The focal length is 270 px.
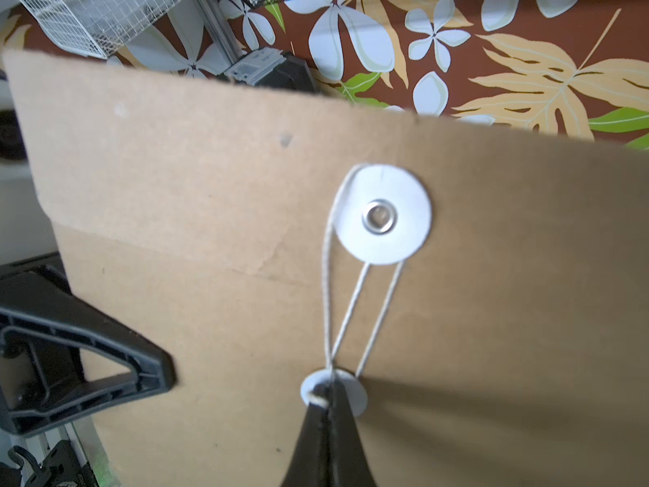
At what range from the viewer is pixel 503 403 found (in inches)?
3.12

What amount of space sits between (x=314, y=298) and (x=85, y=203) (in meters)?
0.081

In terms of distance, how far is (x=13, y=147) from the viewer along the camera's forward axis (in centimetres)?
10.7

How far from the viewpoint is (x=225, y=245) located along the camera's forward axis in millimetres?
83

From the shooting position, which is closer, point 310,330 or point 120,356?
point 310,330

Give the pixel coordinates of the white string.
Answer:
(380, 319)

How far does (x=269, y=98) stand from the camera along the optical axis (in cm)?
6.5

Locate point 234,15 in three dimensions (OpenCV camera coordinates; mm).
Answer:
(-197, -467, 598)

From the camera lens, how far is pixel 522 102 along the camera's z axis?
41.9cm

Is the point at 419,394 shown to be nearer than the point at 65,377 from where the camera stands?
Yes

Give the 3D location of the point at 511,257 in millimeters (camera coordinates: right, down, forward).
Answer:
(45, 3, 65)

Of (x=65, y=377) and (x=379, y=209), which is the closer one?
(x=379, y=209)

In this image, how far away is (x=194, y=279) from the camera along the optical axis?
3.57 inches

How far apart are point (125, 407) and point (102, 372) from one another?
0.021m

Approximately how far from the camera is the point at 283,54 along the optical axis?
1.642 ft

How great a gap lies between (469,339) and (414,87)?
528 mm

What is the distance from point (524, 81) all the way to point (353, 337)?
0.490 metres

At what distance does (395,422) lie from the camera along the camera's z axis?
3.60 inches
